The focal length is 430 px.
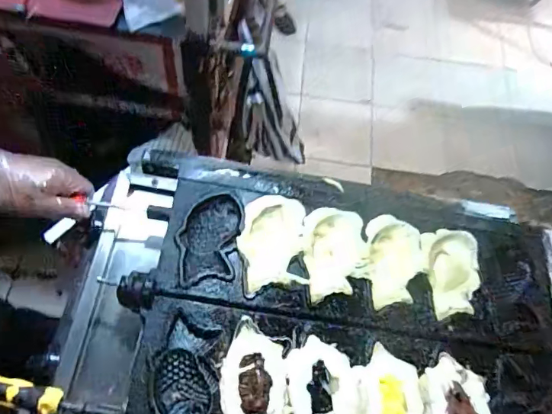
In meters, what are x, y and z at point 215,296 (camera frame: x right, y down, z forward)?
(-0.074, 0.107, 0.511)

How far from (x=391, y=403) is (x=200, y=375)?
0.697 ft

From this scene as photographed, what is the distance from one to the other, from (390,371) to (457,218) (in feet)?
0.794

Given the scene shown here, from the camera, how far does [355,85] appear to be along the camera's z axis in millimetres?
2245

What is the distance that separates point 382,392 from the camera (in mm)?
483

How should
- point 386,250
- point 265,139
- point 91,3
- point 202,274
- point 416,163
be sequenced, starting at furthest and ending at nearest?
1. point 416,163
2. point 265,139
3. point 91,3
4. point 386,250
5. point 202,274

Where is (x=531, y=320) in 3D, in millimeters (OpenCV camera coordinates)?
(318, 144, 564)

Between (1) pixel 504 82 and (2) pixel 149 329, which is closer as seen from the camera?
(2) pixel 149 329

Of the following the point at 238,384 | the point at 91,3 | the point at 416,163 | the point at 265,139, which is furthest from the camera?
the point at 416,163

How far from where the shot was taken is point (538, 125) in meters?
1.797

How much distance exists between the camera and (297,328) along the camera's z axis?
50.8cm

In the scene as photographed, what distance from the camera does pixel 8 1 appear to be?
640mm

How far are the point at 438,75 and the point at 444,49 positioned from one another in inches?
4.60

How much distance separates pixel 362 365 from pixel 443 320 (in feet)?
0.397

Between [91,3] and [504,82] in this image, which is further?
[504,82]

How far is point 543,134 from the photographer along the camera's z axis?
1.794 metres

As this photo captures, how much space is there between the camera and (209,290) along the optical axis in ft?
1.682

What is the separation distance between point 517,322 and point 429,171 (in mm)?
1473

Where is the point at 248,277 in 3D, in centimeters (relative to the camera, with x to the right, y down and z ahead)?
(-3.5, 8.6, 52.5)

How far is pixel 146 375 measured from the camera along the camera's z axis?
1.537 feet

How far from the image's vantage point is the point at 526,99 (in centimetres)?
221.7

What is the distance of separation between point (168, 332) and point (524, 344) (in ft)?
1.414

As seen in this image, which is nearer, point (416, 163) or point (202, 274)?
point (202, 274)
